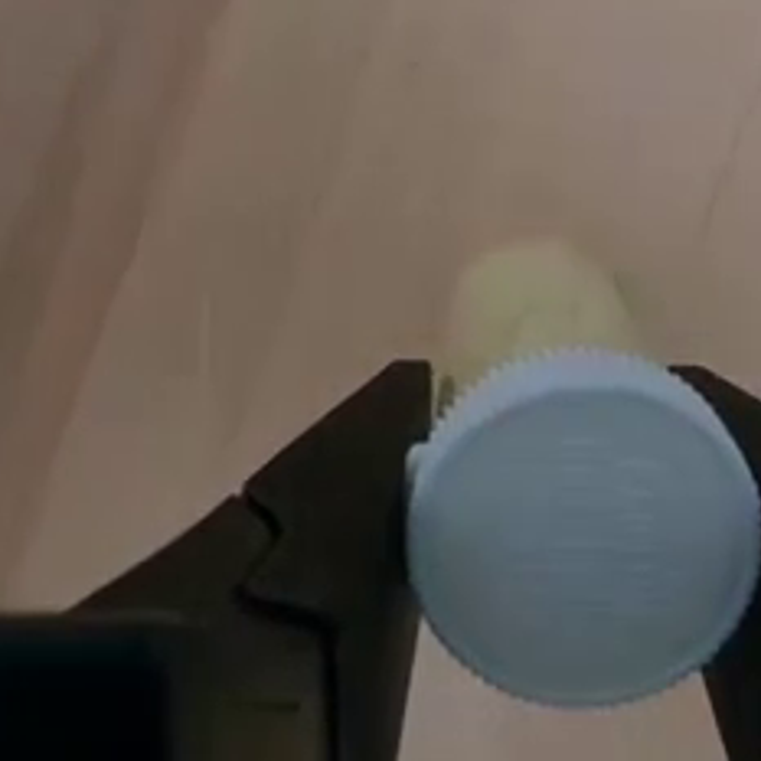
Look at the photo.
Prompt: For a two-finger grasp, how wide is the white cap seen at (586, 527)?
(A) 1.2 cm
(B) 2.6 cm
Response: B

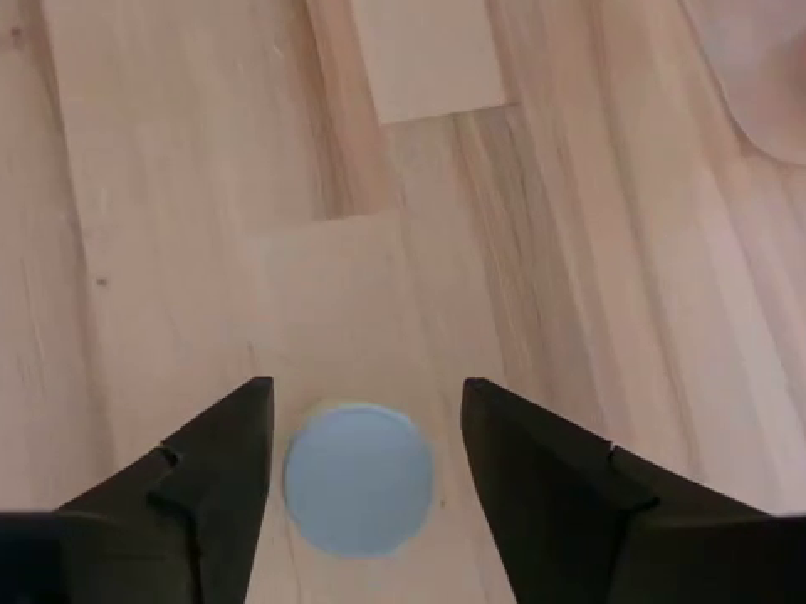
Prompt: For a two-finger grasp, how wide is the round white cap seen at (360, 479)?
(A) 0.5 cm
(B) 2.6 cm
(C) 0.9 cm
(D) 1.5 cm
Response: B

